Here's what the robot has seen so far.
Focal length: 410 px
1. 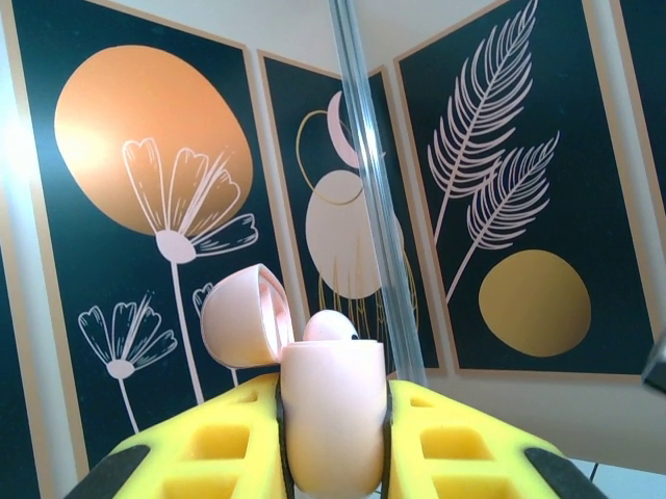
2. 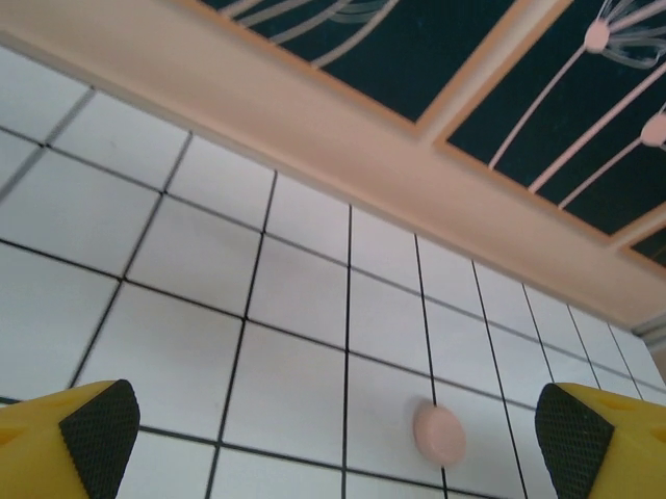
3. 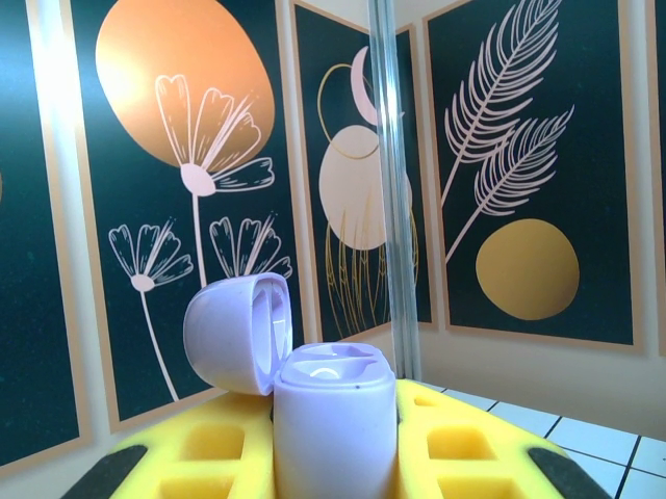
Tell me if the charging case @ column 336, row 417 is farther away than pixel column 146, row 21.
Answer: No.
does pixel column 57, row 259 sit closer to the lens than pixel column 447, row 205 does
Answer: Yes.
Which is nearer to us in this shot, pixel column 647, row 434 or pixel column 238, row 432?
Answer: pixel column 238, row 432
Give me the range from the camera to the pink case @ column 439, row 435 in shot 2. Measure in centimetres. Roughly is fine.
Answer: 35
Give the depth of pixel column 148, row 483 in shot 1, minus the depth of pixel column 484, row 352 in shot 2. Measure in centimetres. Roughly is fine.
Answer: -42
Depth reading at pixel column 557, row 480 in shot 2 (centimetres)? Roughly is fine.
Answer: 9
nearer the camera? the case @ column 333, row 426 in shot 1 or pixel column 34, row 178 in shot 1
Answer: case @ column 333, row 426 in shot 1
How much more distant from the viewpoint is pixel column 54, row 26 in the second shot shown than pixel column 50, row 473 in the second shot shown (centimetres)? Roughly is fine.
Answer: 33
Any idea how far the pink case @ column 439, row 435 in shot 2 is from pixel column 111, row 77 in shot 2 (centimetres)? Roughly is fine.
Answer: 48
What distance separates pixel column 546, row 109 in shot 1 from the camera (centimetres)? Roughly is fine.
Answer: 64
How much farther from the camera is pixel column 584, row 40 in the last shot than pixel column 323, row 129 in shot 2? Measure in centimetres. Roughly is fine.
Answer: 15
